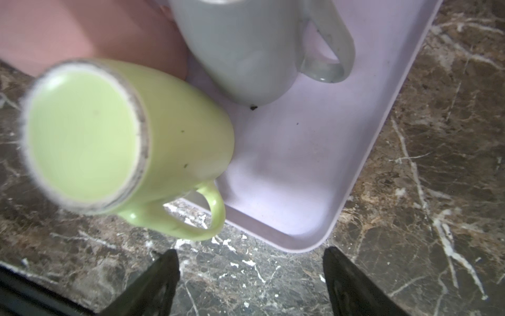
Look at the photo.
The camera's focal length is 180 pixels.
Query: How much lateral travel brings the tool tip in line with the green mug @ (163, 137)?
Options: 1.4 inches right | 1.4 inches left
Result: 1.4 inches left
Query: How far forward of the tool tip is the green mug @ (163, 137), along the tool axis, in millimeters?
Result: 8 millimeters.
